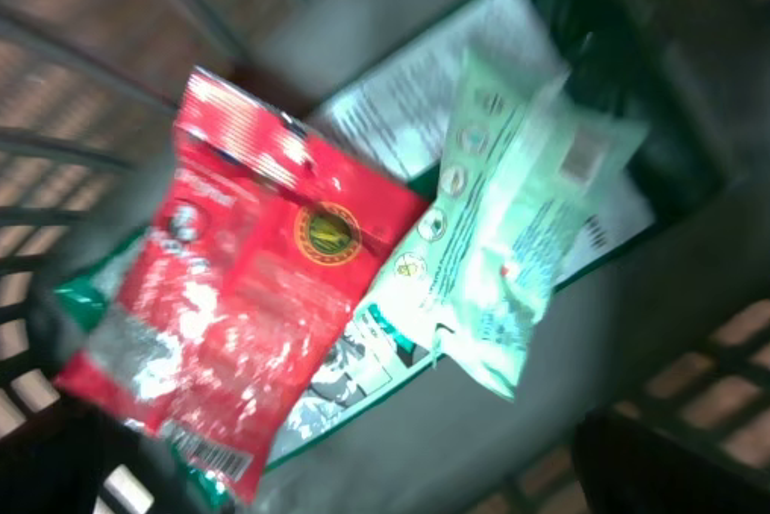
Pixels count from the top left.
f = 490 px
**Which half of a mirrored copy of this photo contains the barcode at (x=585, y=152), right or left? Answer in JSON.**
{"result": "left"}

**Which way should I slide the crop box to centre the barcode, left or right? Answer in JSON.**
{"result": "right"}

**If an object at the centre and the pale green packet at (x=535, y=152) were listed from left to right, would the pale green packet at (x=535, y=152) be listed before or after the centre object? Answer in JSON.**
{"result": "after"}

